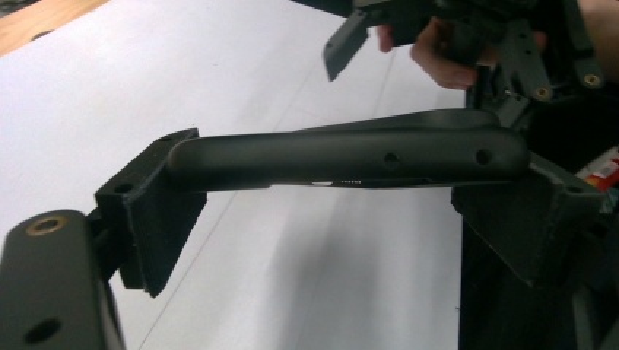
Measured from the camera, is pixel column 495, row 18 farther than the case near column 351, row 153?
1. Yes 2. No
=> 1
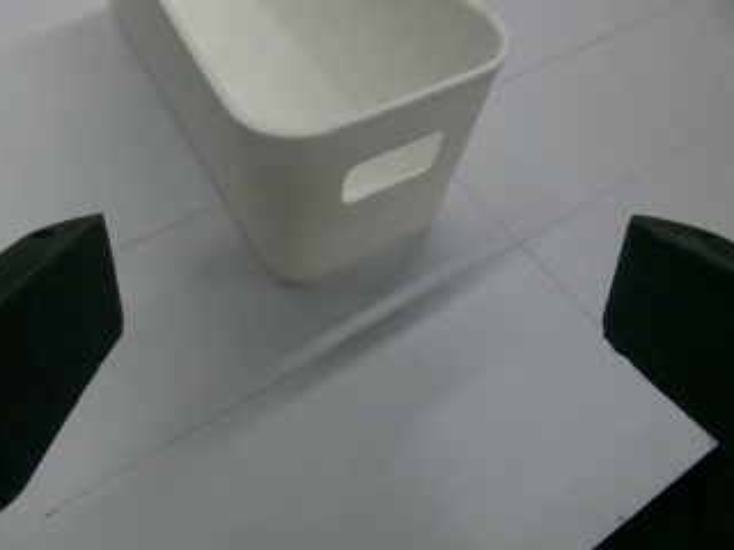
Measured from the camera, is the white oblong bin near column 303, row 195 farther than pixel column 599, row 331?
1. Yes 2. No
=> 2
